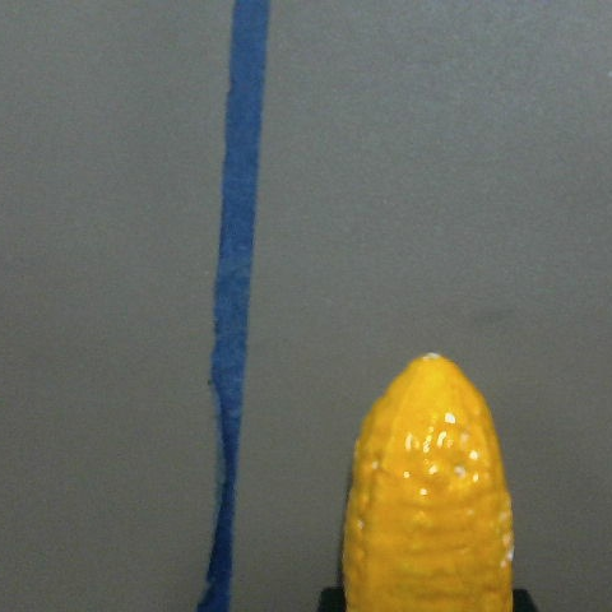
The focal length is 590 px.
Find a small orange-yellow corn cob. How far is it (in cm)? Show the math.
Pixel: (427, 523)
Opposite edges: (353, 482), (504, 482)
Size in pixels = 504 − 353 = 151 px
Actual size ≈ 3.2 cm
Distance = focal length × actual size ÷ size in pixels = 590 × 3.2 ÷ 151 = 12.5 cm
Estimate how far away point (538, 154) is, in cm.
15.2
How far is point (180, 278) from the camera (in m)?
0.160
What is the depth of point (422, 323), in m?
0.156
